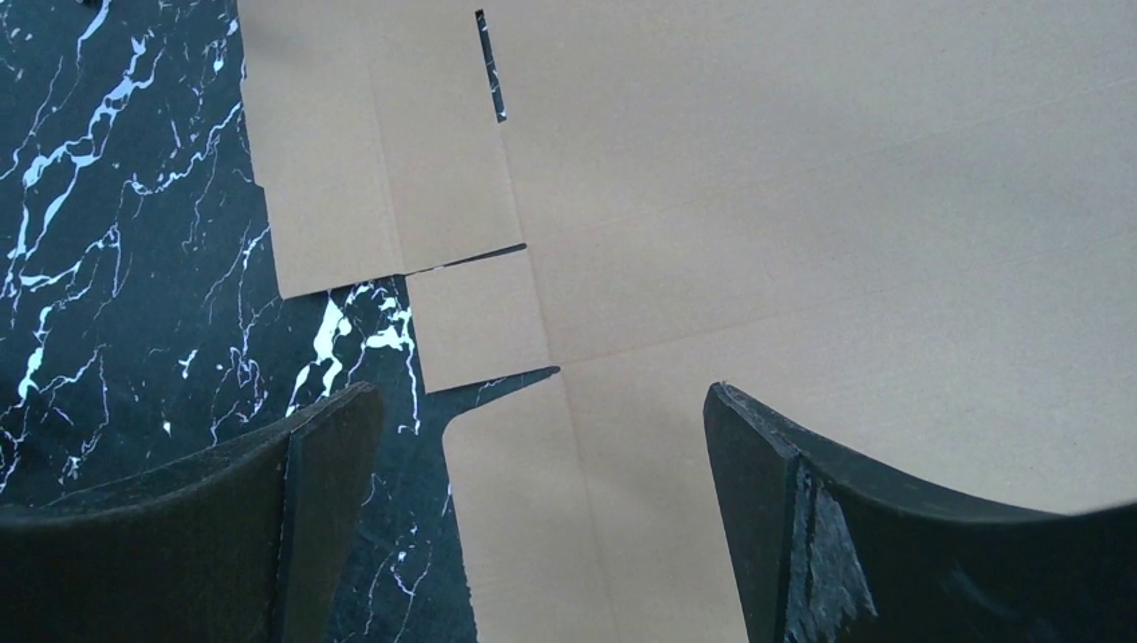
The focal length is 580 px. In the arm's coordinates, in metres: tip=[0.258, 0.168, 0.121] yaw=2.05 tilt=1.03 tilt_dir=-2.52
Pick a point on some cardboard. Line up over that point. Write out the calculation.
Cardboard: pixel (822, 186)
Going straight down, the gripper lands at: (605, 402)
Gap right in the picture ≈ 0.094 m
Gap up in the picture ≈ 0.088 m
Picture right, in the arm's axes = (cos(yaw), sin(yaw)) = (cos(2.05), sin(2.05)) = (-0.461, 0.887)
Picture up, in the arm's axes = (-sin(yaw), cos(yaw)) = (-0.887, -0.461)
Move = gap right * picture right + gap up * picture up = 0.094 * (-0.461, 0.887) + 0.088 * (-0.887, -0.461) = (-0.121, 0.043) m
New position = tip + move = (0.258, 0.168) + (-0.121, 0.043) = (0.137, 0.211) m
Distance to move = sqrt((-0.121)^2 + 0.043^2) = 0.128 m
Lined up already (within 0.02 m)? 0.128 >= 0.02, so no
